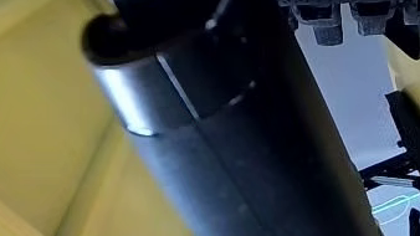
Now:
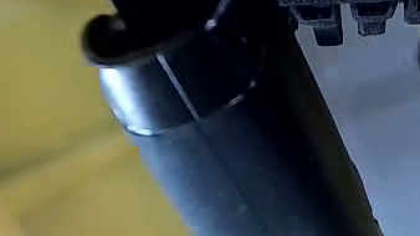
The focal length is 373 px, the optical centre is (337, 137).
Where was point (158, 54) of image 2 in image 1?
on the gripper
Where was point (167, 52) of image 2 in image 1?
on the gripper
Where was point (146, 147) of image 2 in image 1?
on the gripper
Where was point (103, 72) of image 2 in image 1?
on the gripper
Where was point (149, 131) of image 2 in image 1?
on the gripper
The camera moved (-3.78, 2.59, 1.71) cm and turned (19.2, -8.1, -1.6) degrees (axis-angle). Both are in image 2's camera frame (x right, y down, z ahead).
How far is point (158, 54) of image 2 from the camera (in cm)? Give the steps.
Match in image 1: it moves with the camera, so can't triangulate
Depth by eye ~ 5.1 cm
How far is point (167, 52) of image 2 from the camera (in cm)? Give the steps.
Match in image 1: it moves with the camera, so can't triangulate
Depth by eye ~ 5.2 cm
